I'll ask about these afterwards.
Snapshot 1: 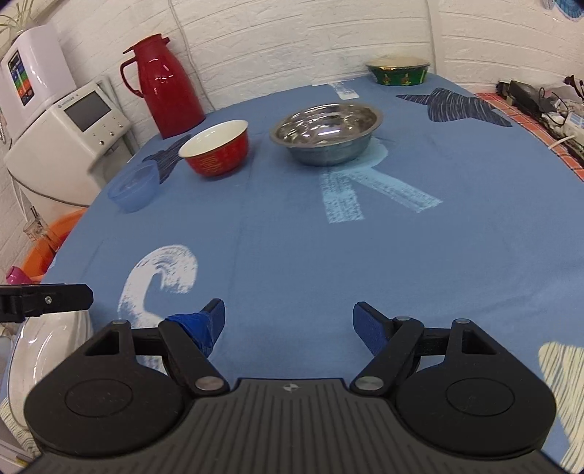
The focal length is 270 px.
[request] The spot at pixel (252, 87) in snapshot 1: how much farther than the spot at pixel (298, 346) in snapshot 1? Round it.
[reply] approximately 20 inches
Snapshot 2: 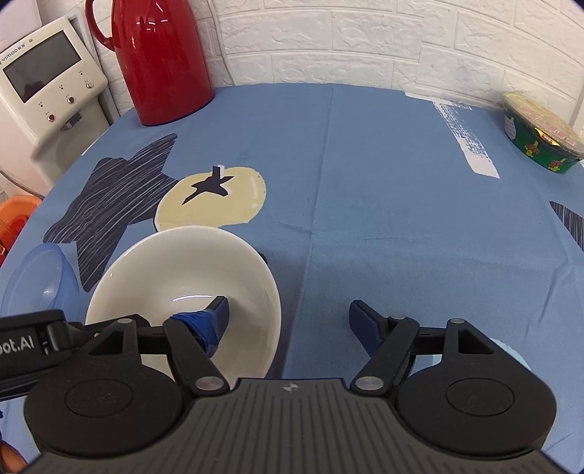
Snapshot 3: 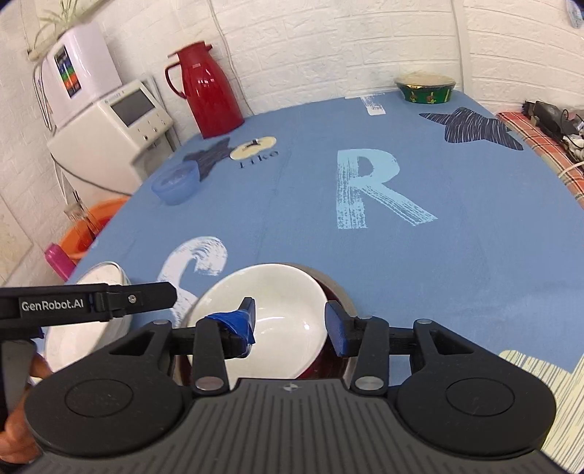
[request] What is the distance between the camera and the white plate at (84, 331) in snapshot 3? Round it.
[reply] approximately 10 inches
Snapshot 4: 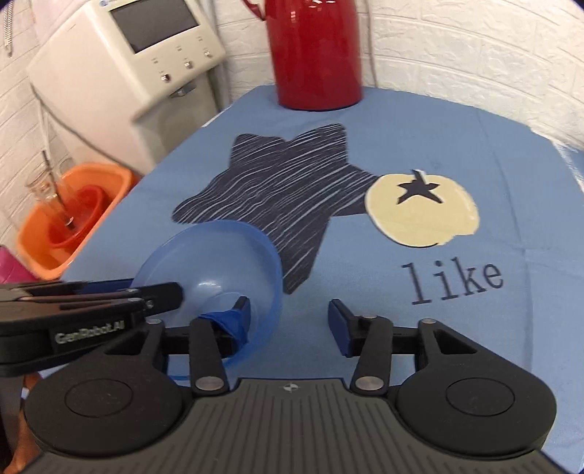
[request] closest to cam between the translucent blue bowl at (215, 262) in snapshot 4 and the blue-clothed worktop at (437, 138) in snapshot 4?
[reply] the translucent blue bowl
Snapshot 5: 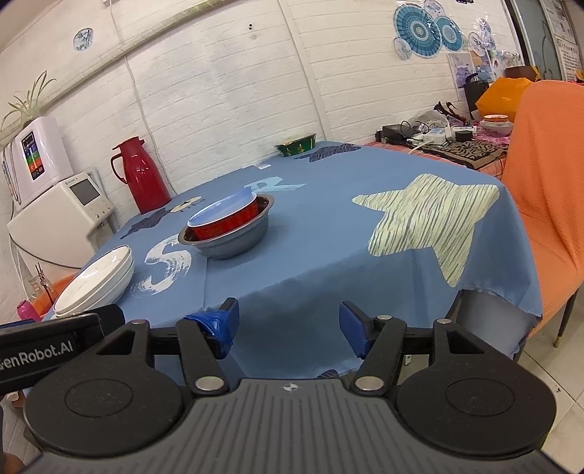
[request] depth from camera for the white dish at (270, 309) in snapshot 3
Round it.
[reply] approximately 8 inches
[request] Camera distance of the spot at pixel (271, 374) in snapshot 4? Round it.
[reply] approximately 6 inches
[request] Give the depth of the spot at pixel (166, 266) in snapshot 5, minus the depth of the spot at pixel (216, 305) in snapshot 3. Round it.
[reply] 8 inches
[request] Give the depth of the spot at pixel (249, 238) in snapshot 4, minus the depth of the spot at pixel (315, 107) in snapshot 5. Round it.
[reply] -35 inches
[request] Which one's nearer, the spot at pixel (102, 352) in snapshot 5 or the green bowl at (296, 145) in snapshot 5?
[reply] the spot at pixel (102, 352) in snapshot 5
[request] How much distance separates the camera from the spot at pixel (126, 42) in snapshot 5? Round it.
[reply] approximately 29 inches
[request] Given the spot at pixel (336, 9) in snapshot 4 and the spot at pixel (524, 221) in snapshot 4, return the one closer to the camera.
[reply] the spot at pixel (524, 221) in snapshot 4
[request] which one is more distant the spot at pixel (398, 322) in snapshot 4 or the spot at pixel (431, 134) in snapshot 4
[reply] the spot at pixel (431, 134) in snapshot 4
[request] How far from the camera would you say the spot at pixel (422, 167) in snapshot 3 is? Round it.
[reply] approximately 14 inches
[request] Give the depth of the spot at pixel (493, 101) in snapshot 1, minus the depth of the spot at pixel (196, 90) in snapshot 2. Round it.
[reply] 8 inches
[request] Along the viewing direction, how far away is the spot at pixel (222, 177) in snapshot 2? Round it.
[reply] approximately 10 inches
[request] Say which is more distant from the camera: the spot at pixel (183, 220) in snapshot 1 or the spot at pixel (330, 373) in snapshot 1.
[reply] the spot at pixel (183, 220) in snapshot 1
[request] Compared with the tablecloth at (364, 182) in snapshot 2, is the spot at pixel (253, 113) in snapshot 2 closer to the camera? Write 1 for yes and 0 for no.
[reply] 0
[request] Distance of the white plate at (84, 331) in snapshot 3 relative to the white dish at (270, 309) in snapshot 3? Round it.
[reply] approximately 11 inches
